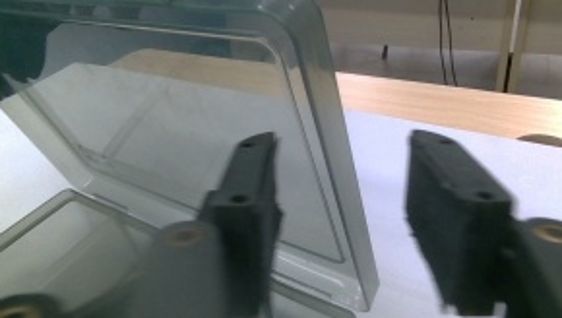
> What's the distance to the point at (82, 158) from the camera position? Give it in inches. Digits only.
11.0
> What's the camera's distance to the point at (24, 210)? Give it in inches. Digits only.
12.7
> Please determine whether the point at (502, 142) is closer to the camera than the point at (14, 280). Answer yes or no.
No.
